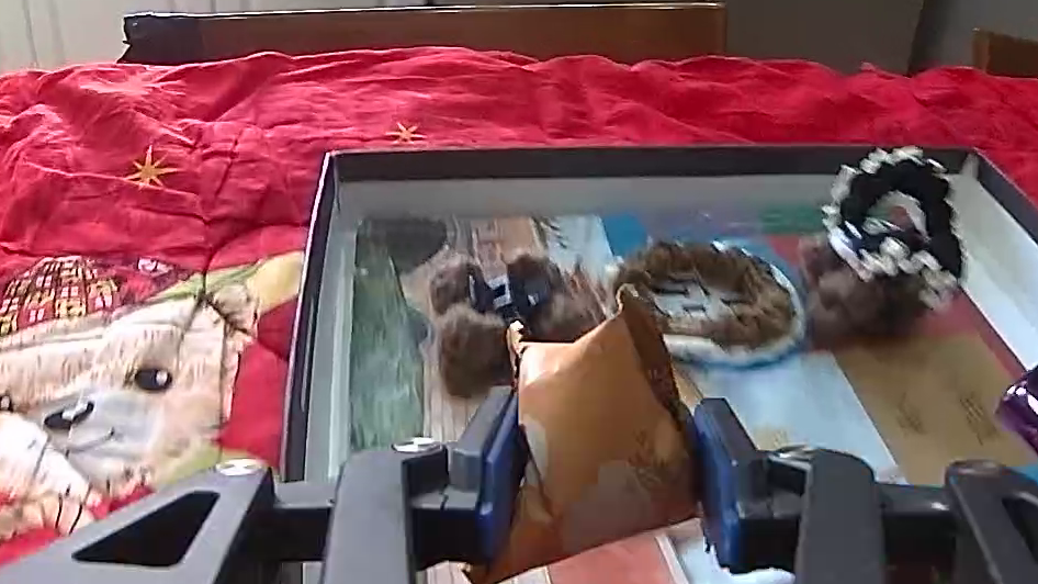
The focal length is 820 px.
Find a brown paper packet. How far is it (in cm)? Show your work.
Position in the image: (600, 412)
Edges: (532, 341), (592, 547)
Size in the image = sqrt((592 - 532)^2 + (547 - 341)^2) = 215 px
Actual size: about 3.7 cm
Depth = focal length * actual size / size in the image = 820 * 3.7 / 215 = 14.1 cm
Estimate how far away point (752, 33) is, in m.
1.431
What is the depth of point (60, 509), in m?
0.203
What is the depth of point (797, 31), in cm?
144.8
